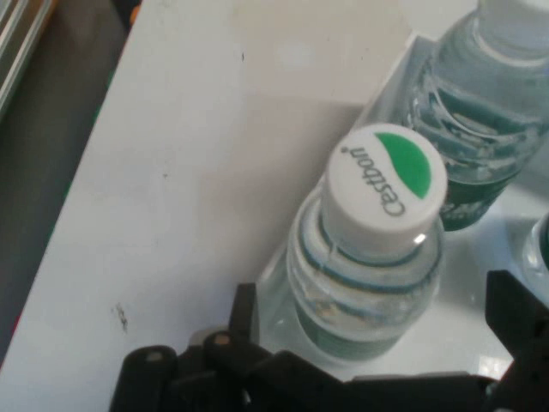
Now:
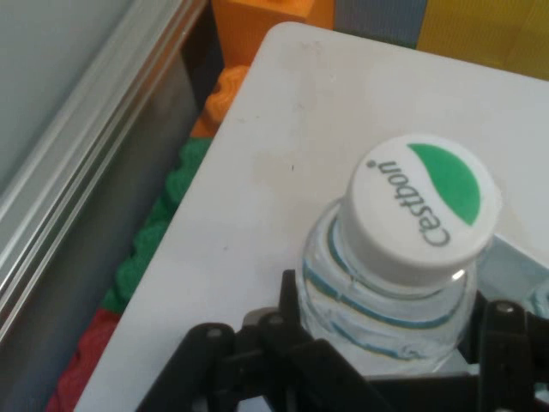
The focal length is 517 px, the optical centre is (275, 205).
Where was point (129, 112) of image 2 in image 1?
[22, 31]
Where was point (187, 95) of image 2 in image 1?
[110, 22]
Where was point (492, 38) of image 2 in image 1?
out of view
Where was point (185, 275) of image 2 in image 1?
[114, 221]
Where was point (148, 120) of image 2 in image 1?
[63, 53]
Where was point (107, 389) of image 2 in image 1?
[24, 390]
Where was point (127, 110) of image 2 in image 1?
[18, 27]
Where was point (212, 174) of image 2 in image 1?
[133, 82]
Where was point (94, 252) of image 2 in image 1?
[22, 220]
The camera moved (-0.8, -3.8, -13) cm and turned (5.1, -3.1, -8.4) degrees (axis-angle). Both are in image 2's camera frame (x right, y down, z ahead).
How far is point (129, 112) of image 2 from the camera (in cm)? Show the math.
Match in image 1: (22, 31)
Lens distortion: small
With the camera's turn undone = (22, 31) rotated by (-5.1, 3.1, 8.4) degrees = (85, 53)
Disparity in y = 53 - 112 = -59 px
Pixels from centre = 53 - 205 = -152 px
Depth = (focal length * move down - pixels from centre * move ahead) / disparity = (517 * (-3.8) - (-152) * (-13)) / (-59) = (-1964.6 - 1976) / (-59) = -3940.6 / (-59) = 66.8 cm
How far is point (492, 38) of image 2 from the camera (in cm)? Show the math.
Match in image 1: out of view, so can't triangulate
Depth ~ 82.7 cm
